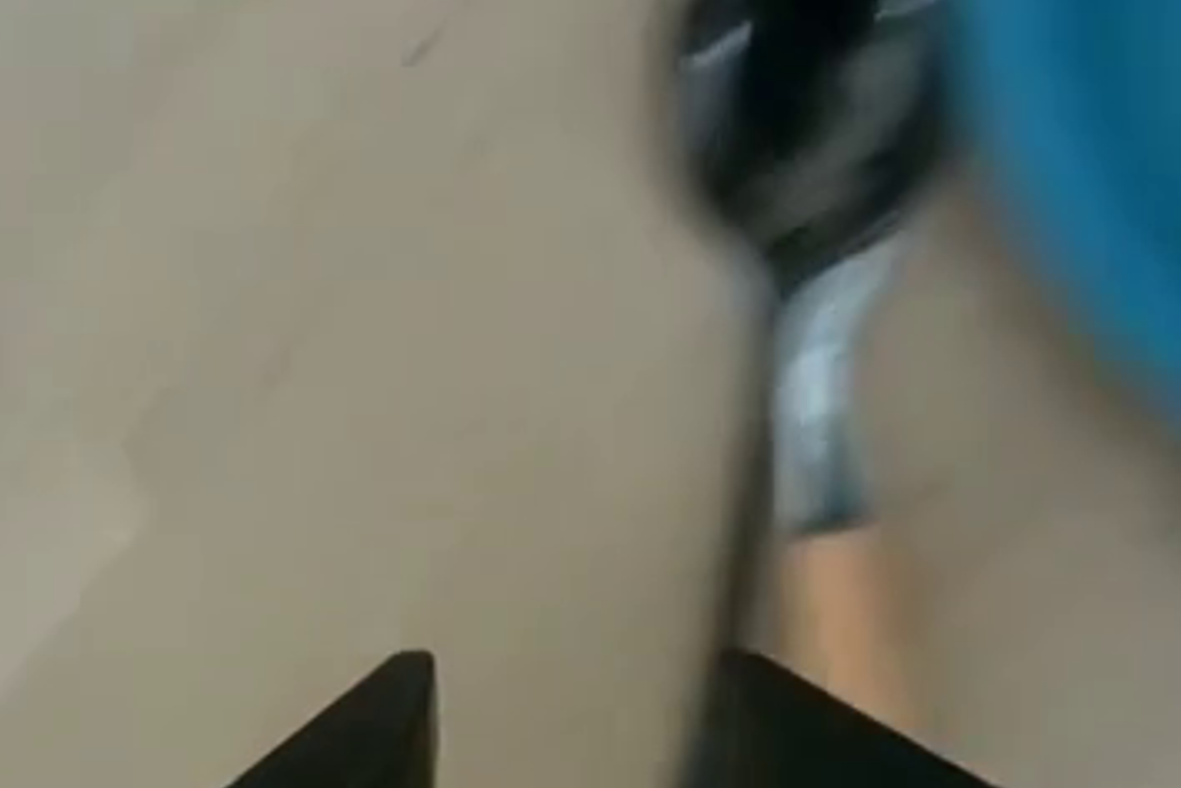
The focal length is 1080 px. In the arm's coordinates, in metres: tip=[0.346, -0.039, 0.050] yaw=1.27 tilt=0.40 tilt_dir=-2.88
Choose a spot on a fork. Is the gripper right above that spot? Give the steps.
Fork: pixel (829, 542)
Going straight down, the gripper lands at: (614, 636)
Error right in the image ≈ 0.031 m
Error up in the image ≈ 0.015 m
Image right, in the arm's axes = (cos(yaw), sin(yaw)) = (cos(1.27), sin(1.27)) = (0.296, 0.955)
Image up, in the arm's axes = (-sin(yaw), cos(yaw)) = (-0.955, 0.296)
Move = error right * image right + error up * image up = 0.031 * (0.296, 0.955) + 0.015 * (-0.955, 0.296) = (-0.005, 0.034) m
New position = tip + move = (0.346, -0.039) + (-0.005, 0.034) = (0.341, -0.005) m
Length of the move = sqrt((-0.005)^2 + 0.034^2) = 0.034 m
Lined up (within 0.02 m)? 0.034 >= 0.02, so no
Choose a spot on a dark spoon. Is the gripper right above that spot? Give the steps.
Dark spoon: pixel (789, 108)
Going straight down, the gripper lands at: (614, 636)
Error right in the image ≈ 0.026 m
Error up in the image ≈ 0.076 m
Image right, in the arm's axes = (cos(yaw), sin(yaw)) = (cos(1.27), sin(1.27)) = (0.296, 0.955)
Image up, in the arm's axes = (-sin(yaw), cos(yaw)) = (-0.955, 0.296)
Move = error right * image right + error up * image up = 0.026 * (0.296, 0.955) + 0.076 * (-0.955, 0.296) = (-0.065, 0.047) m
New position = tip + move = (0.346, -0.039) + (-0.065, 0.047) = (0.281, 0.008) m
Length of the move = sqrt((-0.065)^2 + 0.047^2) = 0.080 m
Lined up (within 0.02 m)? 0.080 >= 0.02, so no
